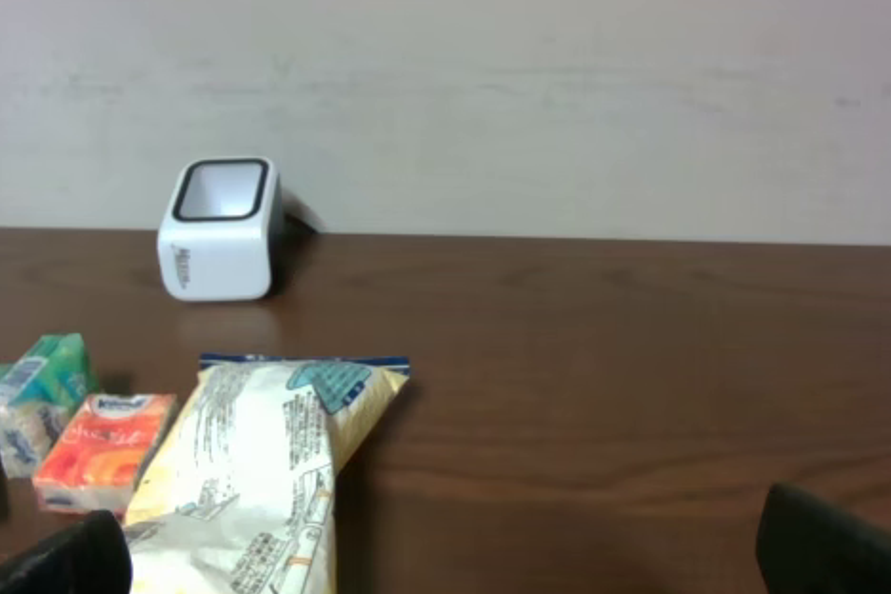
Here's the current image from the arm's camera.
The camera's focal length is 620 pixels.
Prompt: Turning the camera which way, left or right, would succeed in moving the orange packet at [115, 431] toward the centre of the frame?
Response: left

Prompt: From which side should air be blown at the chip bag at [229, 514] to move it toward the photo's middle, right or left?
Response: left

